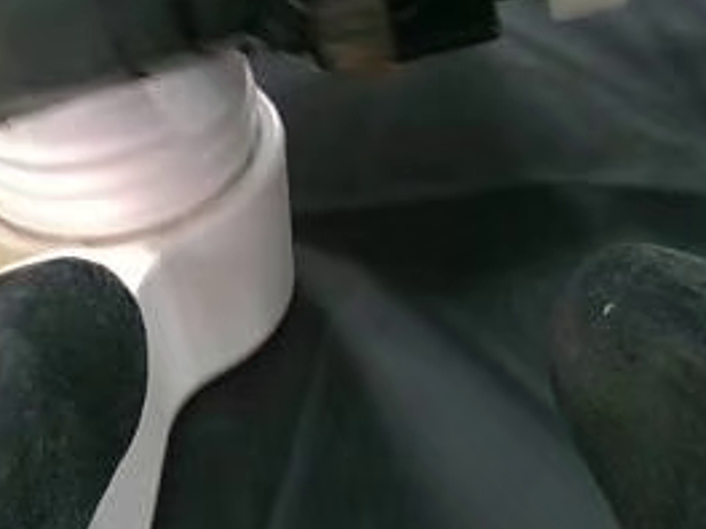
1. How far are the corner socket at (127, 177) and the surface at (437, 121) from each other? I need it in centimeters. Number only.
9.5
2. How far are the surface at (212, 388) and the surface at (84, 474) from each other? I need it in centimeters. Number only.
10.0
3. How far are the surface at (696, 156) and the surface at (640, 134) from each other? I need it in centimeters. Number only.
1.2
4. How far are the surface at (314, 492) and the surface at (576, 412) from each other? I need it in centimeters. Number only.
7.4
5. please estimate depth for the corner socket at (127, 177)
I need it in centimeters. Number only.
15.8
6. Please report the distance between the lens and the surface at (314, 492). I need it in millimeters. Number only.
167
